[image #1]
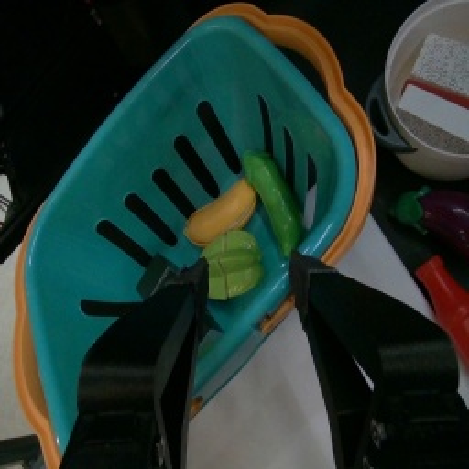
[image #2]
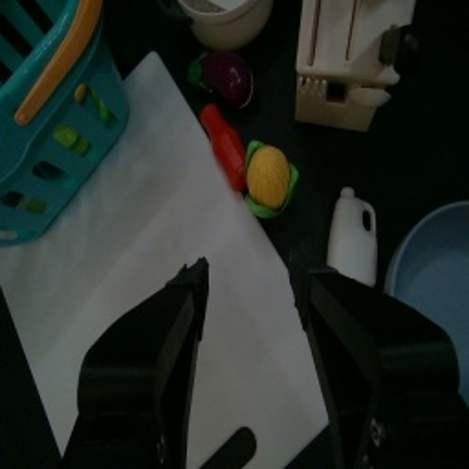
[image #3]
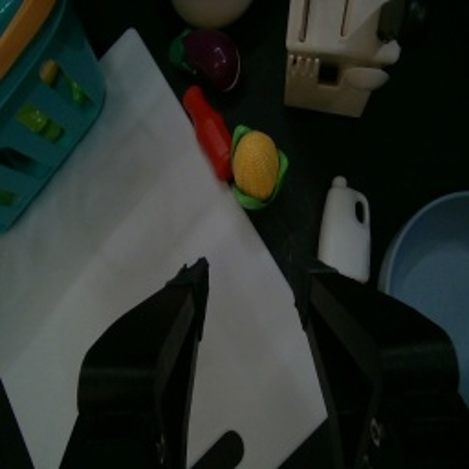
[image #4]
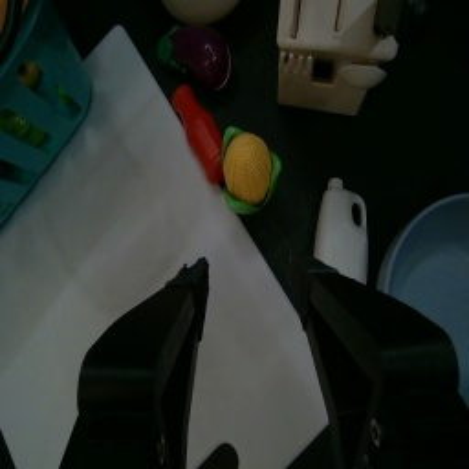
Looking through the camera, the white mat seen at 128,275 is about 24.4 cm away.
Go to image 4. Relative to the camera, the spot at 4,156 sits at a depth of 21.5 cm.
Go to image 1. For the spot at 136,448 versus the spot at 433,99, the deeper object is the spot at 433,99.
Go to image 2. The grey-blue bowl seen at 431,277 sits 23.4 cm from the camera.
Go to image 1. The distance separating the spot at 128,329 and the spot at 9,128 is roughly 53.8 cm.
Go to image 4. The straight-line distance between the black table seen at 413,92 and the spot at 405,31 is 14.1 cm.
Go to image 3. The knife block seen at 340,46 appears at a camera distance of 16.0 cm.
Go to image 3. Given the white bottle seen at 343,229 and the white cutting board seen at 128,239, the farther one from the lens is the white cutting board.
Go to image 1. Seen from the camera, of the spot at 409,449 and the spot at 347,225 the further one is the spot at 347,225.
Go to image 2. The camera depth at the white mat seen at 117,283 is 27.9 cm.
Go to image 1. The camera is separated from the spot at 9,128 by 47.1 cm.
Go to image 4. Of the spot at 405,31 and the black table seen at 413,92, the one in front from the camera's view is the spot at 405,31.
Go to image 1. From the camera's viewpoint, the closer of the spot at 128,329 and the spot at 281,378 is the spot at 128,329.
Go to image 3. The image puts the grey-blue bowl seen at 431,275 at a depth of 22.3 cm.
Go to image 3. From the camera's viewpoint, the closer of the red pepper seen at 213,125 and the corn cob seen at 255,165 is the corn cob.
